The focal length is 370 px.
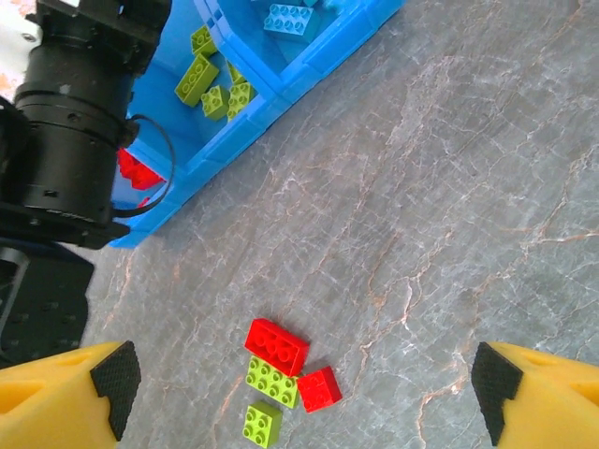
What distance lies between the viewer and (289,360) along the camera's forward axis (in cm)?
35.8

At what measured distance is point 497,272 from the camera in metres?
0.29

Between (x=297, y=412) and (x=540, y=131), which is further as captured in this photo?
(x=297, y=412)

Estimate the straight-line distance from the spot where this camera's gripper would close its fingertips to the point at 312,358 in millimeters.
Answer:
291

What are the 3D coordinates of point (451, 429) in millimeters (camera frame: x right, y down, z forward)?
(119, 168, 292)

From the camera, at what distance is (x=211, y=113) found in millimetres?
468

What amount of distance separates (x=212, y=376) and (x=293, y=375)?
12.9 centimetres

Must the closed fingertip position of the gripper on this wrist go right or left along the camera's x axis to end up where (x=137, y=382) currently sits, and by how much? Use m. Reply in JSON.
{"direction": "left", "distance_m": 0.044}

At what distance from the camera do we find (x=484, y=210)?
301 millimetres

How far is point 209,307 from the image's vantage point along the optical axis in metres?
0.45

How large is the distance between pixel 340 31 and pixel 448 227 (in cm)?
20.5

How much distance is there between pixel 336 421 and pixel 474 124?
298 mm

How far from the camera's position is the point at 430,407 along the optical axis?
0.30m

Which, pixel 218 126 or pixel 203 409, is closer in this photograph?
pixel 203 409

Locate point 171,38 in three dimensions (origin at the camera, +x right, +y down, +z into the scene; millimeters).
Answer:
(-183, -253, 503)

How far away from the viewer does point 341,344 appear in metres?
0.35

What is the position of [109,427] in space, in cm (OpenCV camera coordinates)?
(-4.4, 4.6, 8.2)

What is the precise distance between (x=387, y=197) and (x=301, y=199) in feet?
0.32

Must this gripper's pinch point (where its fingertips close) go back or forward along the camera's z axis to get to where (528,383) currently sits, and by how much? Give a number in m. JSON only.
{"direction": "back", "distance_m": 0.022}

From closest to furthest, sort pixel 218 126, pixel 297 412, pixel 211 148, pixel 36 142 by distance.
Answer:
pixel 36 142, pixel 297 412, pixel 211 148, pixel 218 126

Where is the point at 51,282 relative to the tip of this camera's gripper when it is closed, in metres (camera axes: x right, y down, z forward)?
(-0.130, -0.003, 0.093)

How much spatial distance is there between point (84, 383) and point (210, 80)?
48.2 centimetres

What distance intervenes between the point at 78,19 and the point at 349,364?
1.093 ft

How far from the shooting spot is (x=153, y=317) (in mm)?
506

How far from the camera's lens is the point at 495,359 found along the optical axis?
0.08 metres

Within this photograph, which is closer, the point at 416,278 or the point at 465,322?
the point at 465,322

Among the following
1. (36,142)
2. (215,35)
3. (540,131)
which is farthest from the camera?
(215,35)
